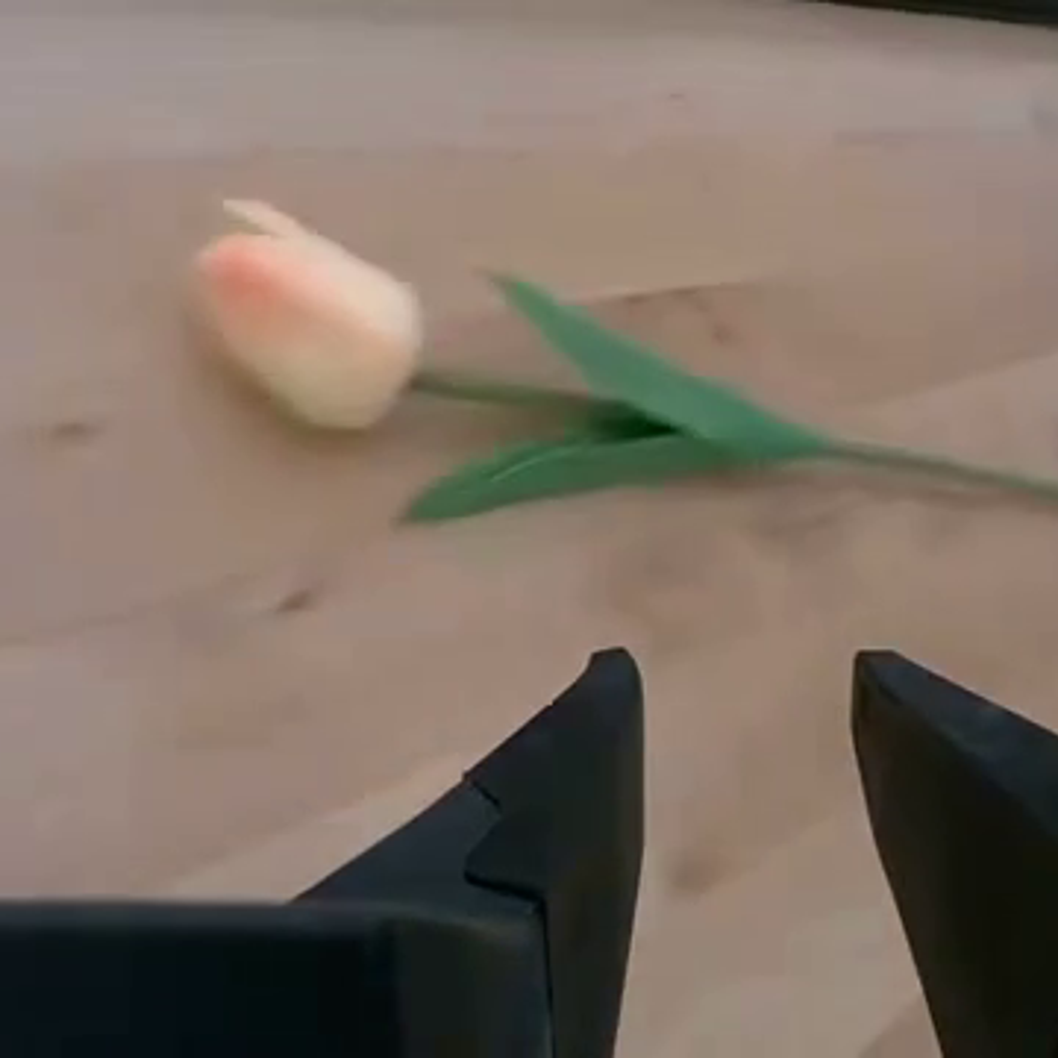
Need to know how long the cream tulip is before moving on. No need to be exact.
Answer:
0.05 meters.
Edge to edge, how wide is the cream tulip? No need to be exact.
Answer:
0.03 meters.
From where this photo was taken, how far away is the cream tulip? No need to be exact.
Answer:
0.19 meters.
